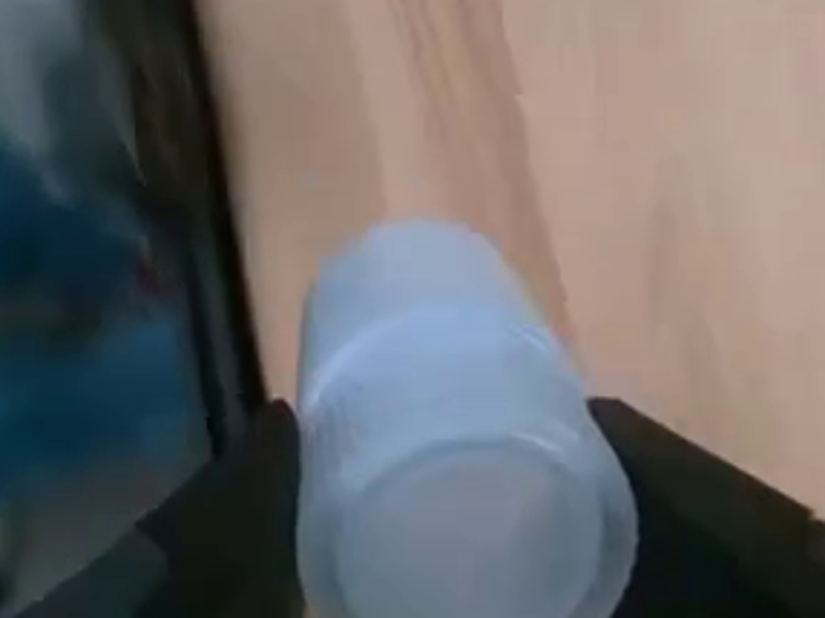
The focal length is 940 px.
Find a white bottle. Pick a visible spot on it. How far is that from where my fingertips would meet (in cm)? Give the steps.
Where the fingertips would meet: pixel (452, 449), depth ~ 10.9 cm
White bottle: pixel (469, 521), depth ~ 8.4 cm
Forward = object depth - fingertip depth = 8.4 - 10.9 = -2.5 cm
Right of the fingertips ~ -0.1 cm
Down from the fingertips ~ 0.2 cm
Total distance = sqrt(forward**2 + right**2 + down**2) = sqrt((-2.5)**2 + (-0.1)**2 + 0.2**2) = 2.5 cm
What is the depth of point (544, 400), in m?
0.087
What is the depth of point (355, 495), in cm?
8.3
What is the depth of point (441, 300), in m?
0.101
